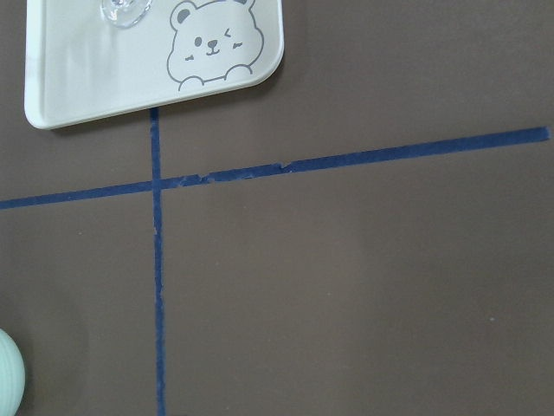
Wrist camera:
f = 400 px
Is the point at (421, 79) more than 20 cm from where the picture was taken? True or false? True.
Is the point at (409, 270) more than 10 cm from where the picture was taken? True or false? True.
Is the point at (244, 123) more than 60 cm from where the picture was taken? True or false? False.
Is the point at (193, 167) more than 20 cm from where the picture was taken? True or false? True.
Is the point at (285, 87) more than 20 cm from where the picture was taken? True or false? True.
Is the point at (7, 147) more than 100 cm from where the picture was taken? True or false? False.
